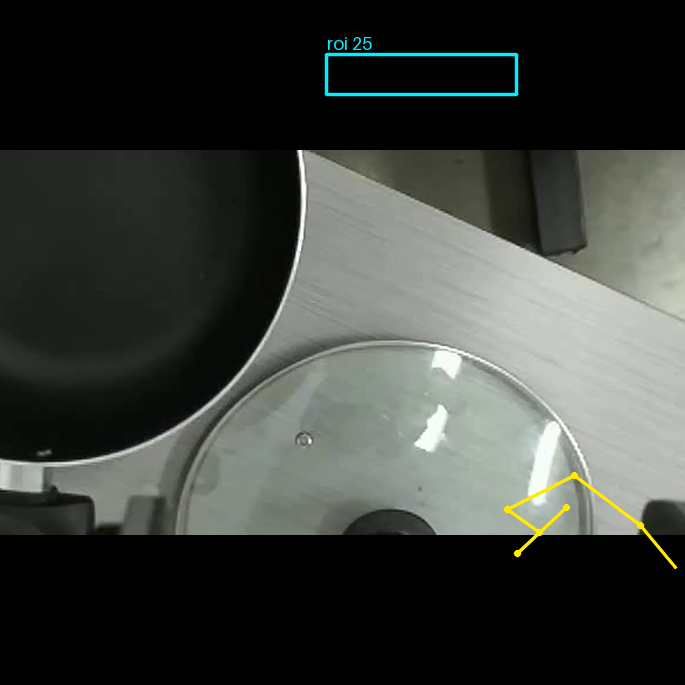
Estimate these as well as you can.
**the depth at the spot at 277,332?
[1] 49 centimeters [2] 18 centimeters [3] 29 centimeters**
[1] 49 centimeters

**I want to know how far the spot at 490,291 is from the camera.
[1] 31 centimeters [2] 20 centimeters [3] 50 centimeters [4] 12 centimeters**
[3] 50 centimeters

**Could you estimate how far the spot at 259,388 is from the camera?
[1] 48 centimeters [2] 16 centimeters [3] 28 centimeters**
[1] 48 centimeters

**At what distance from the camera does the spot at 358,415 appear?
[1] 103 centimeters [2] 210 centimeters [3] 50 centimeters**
[3] 50 centimeters

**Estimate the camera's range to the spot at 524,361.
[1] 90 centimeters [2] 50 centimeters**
[2] 50 centimeters

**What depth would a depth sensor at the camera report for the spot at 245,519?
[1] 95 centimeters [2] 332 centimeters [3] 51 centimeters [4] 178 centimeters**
[3] 51 centimeters

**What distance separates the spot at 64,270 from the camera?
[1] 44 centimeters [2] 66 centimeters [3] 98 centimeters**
[1] 44 centimeters

